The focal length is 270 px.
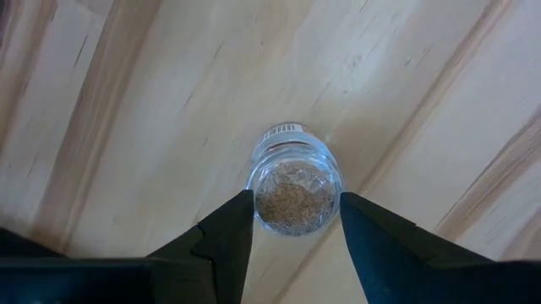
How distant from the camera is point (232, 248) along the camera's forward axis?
74 millimetres

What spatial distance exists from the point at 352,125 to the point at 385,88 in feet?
0.082

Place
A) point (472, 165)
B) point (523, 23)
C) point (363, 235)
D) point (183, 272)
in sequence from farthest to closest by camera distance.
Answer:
1. point (472, 165)
2. point (523, 23)
3. point (363, 235)
4. point (183, 272)

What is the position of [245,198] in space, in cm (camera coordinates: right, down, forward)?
(-1.0, 1.6, 9.8)

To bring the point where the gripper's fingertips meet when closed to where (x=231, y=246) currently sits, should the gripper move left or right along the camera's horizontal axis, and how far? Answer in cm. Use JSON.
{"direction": "left", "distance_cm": 2.1}

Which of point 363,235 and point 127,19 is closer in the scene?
point 363,235

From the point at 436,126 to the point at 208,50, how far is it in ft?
0.413

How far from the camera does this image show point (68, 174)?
0.525ft

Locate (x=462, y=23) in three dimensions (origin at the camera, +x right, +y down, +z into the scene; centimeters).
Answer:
(9.1, -6.3, 13.0)

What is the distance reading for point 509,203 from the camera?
6.26 inches

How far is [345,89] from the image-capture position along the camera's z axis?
0.141 metres

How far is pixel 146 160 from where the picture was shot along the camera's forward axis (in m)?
0.156

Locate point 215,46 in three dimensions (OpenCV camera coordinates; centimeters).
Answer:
(-2.8, -5.4, 13.6)

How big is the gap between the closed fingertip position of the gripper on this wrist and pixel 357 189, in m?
0.062

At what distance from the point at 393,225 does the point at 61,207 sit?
0.618 ft

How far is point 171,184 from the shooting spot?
0.526ft

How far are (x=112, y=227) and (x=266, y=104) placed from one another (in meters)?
0.125

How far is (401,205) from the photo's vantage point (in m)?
0.161

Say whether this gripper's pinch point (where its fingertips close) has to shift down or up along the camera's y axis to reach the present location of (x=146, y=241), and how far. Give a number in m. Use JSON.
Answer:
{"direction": "down", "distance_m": 0.036}

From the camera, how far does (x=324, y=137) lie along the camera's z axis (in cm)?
15.0

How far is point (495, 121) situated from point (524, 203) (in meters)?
0.057

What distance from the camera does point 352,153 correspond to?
152 mm

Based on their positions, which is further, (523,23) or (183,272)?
(523,23)

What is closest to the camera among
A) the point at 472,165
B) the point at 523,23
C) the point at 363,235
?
the point at 363,235

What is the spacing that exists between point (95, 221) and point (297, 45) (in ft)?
0.525

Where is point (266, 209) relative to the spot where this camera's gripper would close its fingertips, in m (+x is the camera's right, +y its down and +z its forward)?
(-0.012, 0.001, -0.007)
